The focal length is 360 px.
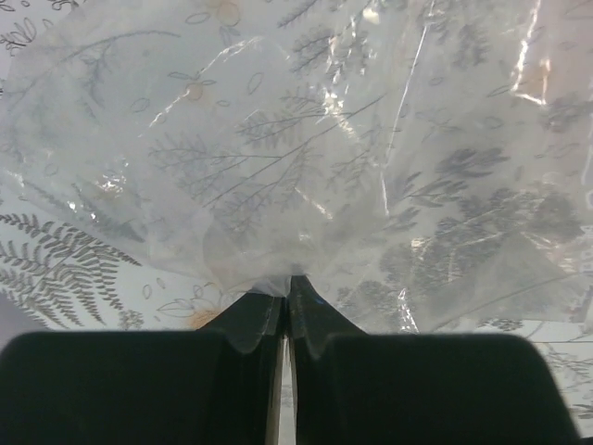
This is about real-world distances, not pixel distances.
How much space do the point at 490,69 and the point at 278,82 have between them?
0.093 m

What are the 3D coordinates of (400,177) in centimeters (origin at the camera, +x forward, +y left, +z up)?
(18.5, -5.7, 2.5)

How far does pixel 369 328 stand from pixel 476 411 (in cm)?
22.0

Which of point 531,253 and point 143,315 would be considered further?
point 143,315

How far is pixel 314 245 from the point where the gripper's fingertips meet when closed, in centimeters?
6.4

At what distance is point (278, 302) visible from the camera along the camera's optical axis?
100mm

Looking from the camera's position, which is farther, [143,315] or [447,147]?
[143,315]

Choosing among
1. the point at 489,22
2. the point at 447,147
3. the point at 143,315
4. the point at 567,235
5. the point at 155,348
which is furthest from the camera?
the point at 143,315

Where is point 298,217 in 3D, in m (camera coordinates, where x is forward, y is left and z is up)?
(0.202, -0.005, 0.005)

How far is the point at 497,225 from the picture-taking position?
0.643ft

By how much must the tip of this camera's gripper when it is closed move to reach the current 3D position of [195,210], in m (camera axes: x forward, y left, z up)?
(0.055, 0.051, 0.026)

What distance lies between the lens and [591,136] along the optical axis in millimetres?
168

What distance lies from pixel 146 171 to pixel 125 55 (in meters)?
0.057

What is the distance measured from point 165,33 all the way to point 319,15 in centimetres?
6.7

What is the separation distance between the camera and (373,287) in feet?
0.733

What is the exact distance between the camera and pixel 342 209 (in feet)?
0.646

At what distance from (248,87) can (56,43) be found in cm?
8.9

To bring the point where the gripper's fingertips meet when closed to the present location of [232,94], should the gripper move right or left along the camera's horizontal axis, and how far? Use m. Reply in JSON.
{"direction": "left", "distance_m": 0.025}

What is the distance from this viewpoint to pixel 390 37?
0.502 feet

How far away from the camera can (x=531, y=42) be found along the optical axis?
150mm

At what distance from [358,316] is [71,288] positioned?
0.629 ft

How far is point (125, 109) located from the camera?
0.177 m

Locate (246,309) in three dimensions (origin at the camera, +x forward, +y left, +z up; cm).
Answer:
(9.4, 1.1, -2.1)

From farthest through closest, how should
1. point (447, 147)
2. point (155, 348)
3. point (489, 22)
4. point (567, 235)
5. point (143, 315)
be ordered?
1. point (143, 315)
2. point (567, 235)
3. point (447, 147)
4. point (489, 22)
5. point (155, 348)

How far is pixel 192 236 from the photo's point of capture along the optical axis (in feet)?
0.699

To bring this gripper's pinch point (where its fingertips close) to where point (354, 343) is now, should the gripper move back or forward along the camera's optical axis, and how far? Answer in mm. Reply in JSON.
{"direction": "back", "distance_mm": 116}
